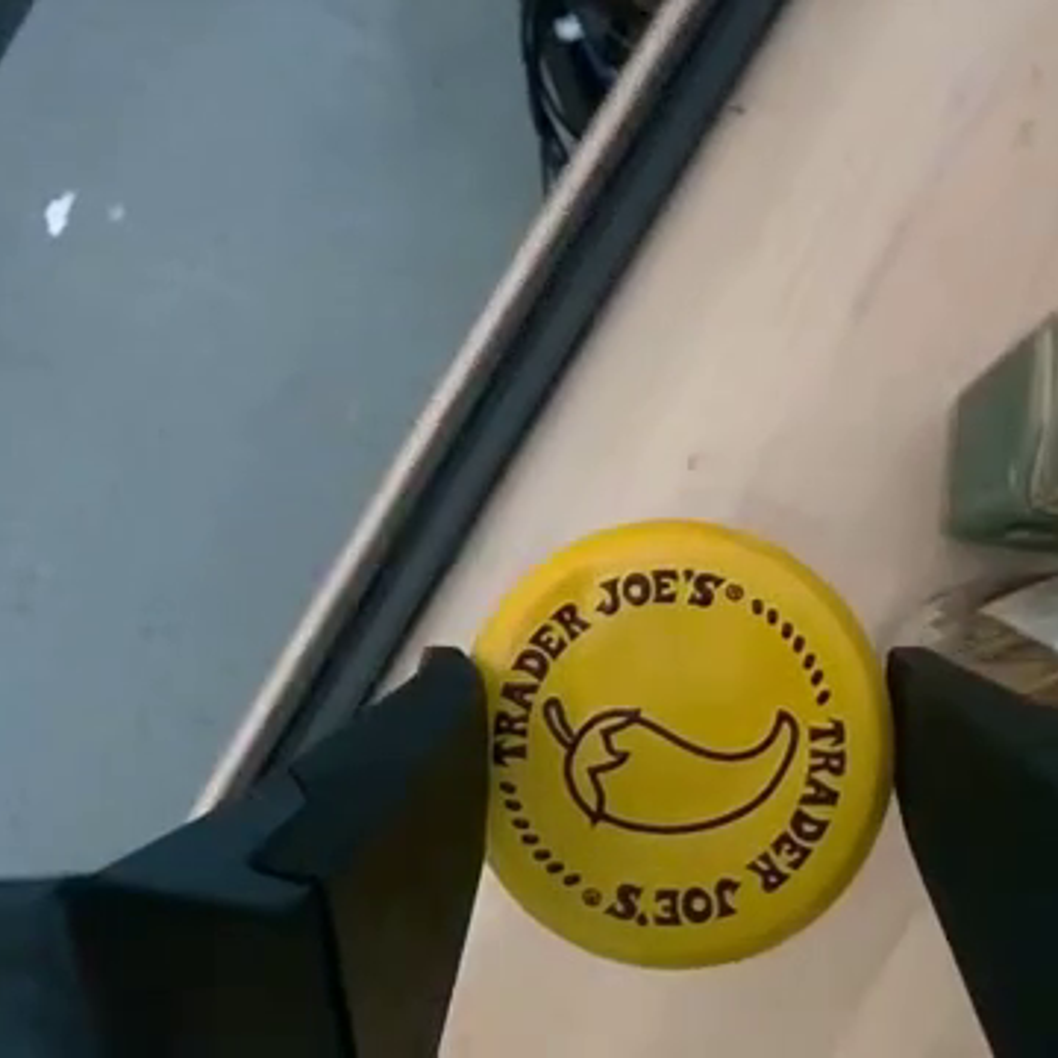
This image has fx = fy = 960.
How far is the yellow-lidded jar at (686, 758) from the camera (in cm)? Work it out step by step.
True span ≈ 4.5 cm
Opposite edges: (672, 520), (699, 966)
Span in the image = √((699 − 672)² + (966 − 520)²) = 447 px
Distance = focal length × true span ÷ span in the image = 960 × 4.5 ÷ 447 = 9.7 cm
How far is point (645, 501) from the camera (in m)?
0.27
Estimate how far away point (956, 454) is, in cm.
24.6
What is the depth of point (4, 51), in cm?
123.5
